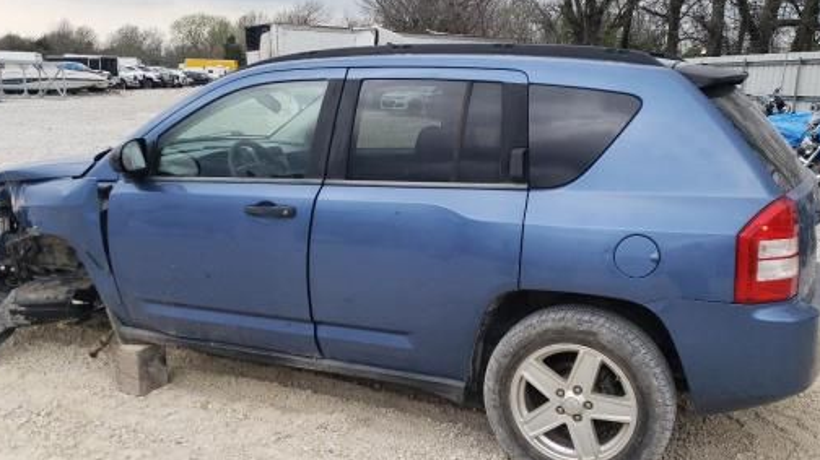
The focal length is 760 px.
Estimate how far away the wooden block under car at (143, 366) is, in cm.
404.7
